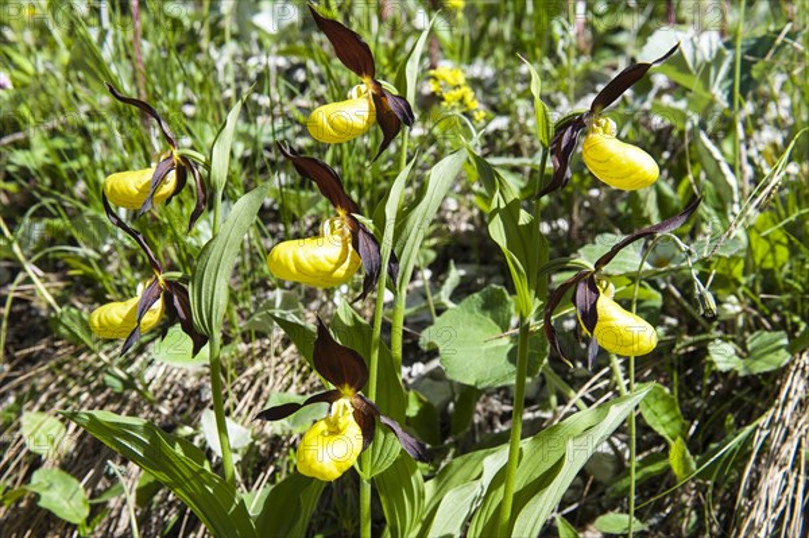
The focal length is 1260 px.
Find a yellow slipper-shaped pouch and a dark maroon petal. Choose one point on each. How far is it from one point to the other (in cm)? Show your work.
Yellow slipper-shaped pouch: at (616, 158), depth ≈ 49.1 cm
Dark maroon petal: at (651, 231), depth ≈ 48.3 cm
Difference across the image ≈ 3.1 cm
Depth difference = 49.1 − 48.3 = 0.8 cm
Straight-line distance = √(difference across the image² + depth difference²) = √(3.1² + 0.8²) = 3.2 cm
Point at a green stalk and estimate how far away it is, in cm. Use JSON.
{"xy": [217, 376], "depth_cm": 55.3}
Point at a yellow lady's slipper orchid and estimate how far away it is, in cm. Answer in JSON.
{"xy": [343, 414], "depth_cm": 51.9}
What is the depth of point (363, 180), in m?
0.737
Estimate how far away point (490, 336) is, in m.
0.638
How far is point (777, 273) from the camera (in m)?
0.692
